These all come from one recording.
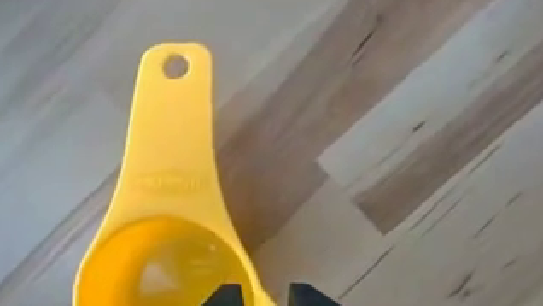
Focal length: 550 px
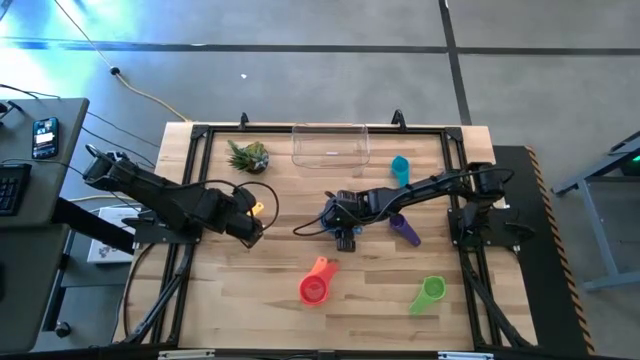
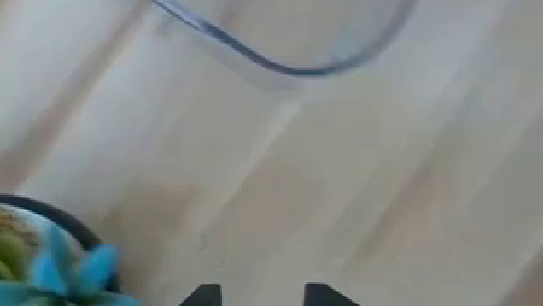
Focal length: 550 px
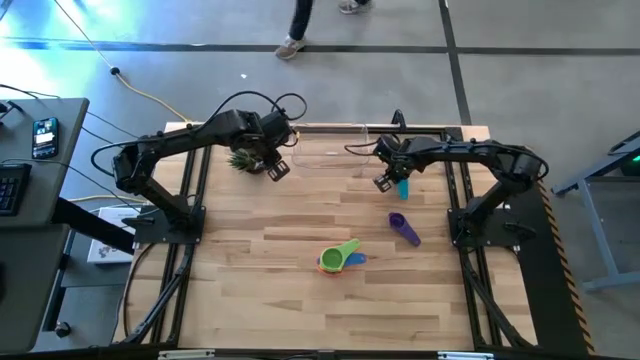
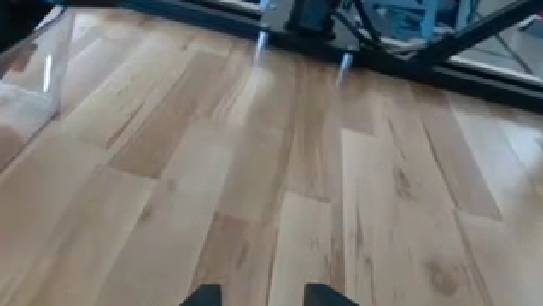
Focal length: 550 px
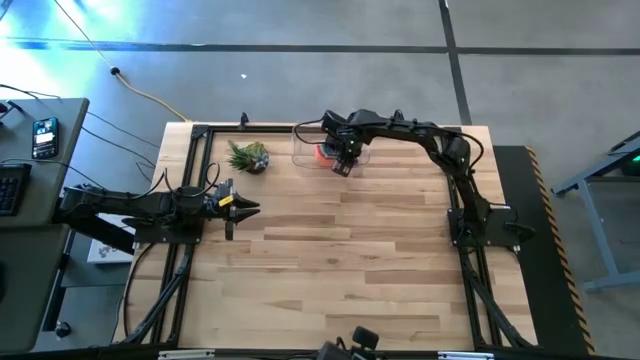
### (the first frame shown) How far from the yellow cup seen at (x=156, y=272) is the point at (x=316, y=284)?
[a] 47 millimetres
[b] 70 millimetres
b

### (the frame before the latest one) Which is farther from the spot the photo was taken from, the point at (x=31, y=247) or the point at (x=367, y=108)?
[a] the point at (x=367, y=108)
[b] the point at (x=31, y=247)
a

